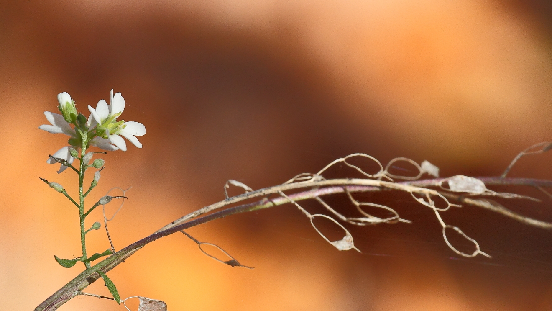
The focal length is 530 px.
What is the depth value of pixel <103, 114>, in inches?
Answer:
approx. 3.1 inches
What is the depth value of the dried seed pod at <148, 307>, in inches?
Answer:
approx. 3.2 inches
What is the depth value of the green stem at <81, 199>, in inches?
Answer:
approx. 3.1 inches
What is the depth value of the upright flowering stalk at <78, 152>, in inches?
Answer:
approx. 3.4 inches
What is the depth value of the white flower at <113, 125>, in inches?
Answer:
approx. 3.2 inches
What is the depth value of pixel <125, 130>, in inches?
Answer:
approx. 3.2 inches
